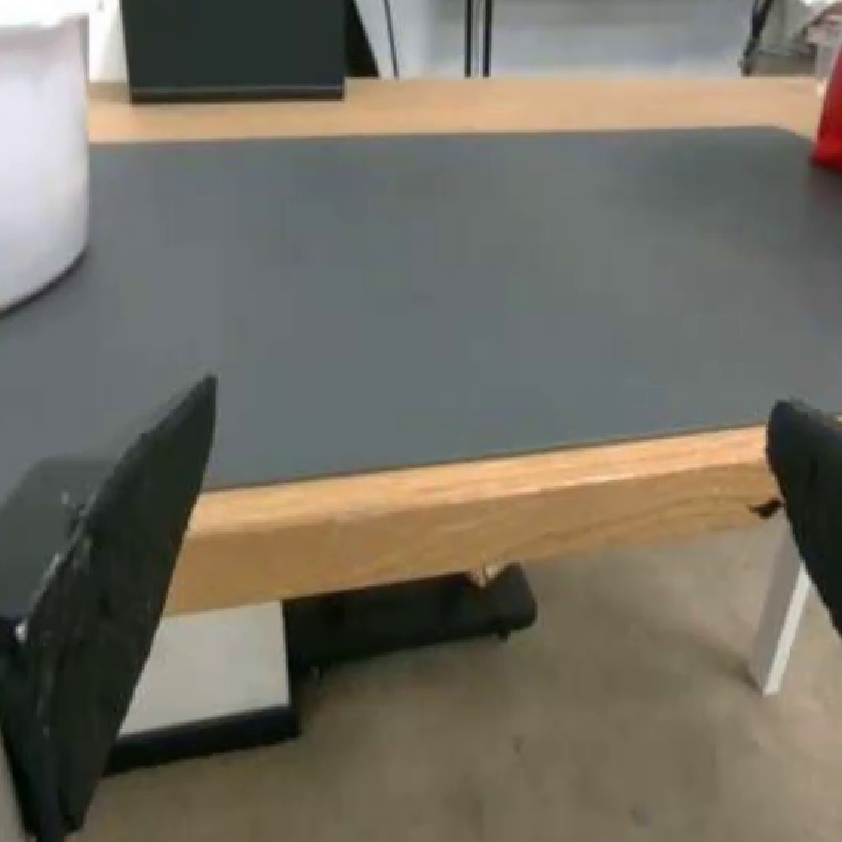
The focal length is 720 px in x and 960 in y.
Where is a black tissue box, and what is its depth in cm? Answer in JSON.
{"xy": [220, 30], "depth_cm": 68.0}
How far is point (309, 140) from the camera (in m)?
0.58
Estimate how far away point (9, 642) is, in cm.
7.7
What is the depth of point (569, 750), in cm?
116.8
